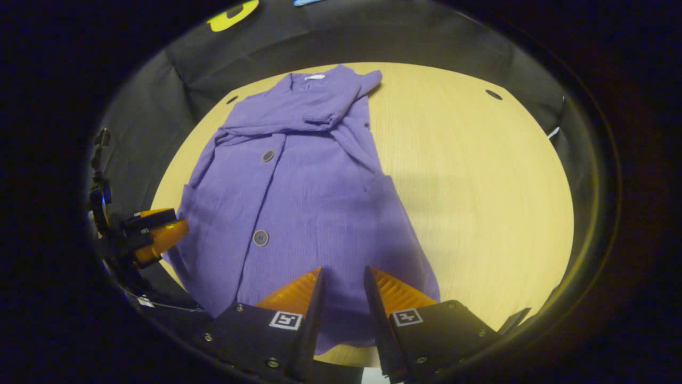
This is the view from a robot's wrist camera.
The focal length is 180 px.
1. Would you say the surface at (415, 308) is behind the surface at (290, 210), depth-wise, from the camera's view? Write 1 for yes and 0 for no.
0
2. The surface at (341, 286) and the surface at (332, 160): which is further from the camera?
The surface at (332, 160)
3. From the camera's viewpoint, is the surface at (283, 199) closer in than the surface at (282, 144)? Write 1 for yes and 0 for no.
1
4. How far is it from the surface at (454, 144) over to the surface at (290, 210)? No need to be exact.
24 centimetres
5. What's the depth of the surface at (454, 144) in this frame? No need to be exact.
19 centimetres
